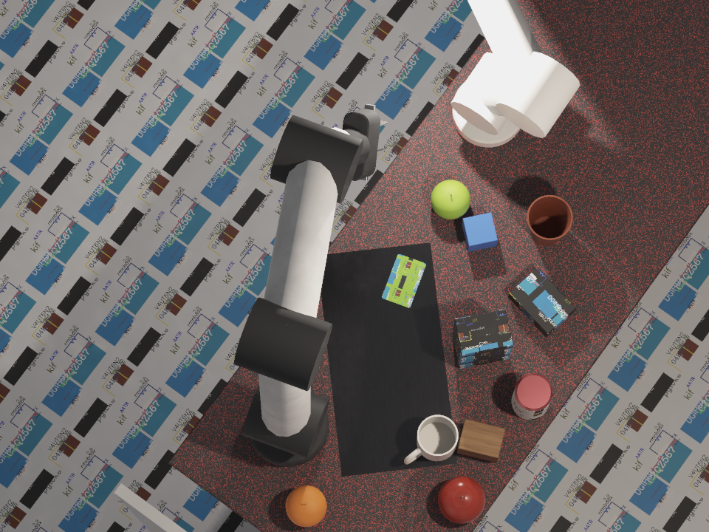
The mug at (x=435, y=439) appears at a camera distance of 464cm.
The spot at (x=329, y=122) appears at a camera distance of 538cm.
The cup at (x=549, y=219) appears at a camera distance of 471cm.
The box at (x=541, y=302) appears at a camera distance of 465cm.
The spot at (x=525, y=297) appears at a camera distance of 465cm.
